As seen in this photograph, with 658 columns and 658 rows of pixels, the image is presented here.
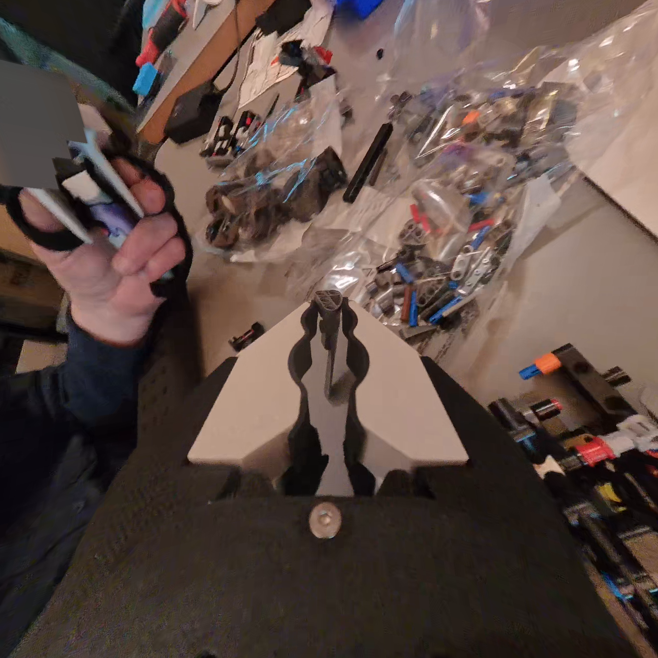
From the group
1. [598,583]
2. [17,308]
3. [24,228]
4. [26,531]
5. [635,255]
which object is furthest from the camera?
[17,308]

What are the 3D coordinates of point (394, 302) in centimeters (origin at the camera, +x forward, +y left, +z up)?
(19.7, -4.7, 1.9)

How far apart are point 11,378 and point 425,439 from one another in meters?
0.515

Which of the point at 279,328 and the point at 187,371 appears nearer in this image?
the point at 279,328

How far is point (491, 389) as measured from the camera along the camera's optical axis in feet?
0.504

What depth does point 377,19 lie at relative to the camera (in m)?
0.288

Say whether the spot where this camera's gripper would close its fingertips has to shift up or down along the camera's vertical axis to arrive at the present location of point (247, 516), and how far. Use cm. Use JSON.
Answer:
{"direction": "down", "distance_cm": 4.9}

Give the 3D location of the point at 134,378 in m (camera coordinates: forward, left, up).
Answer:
(0.321, 0.226, -0.057)

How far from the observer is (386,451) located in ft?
0.219

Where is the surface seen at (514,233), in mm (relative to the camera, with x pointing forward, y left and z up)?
(151, -101, 52)

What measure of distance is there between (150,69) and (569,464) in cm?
78.5

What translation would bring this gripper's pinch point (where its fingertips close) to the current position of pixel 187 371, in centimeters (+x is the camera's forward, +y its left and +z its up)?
(12.6, 14.3, -5.8)

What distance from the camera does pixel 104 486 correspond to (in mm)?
302

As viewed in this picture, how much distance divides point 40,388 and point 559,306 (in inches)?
21.39

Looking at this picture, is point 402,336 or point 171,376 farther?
point 171,376

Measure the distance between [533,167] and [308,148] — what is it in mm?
184

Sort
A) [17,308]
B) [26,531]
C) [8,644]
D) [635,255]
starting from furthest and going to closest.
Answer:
[17,308] > [26,531] > [8,644] > [635,255]

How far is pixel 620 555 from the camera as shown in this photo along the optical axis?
76mm

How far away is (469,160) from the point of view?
18.6 cm

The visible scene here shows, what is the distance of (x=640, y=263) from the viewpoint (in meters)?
0.135

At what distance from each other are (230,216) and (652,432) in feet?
1.015

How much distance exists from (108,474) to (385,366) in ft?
1.279

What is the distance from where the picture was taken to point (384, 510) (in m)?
0.051

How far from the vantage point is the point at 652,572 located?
0.072m

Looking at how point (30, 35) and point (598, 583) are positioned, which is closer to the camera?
point (598, 583)

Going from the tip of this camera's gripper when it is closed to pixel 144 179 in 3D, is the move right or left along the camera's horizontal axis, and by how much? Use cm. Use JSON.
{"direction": "left", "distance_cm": 13.0}

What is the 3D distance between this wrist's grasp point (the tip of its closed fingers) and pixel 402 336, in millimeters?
61
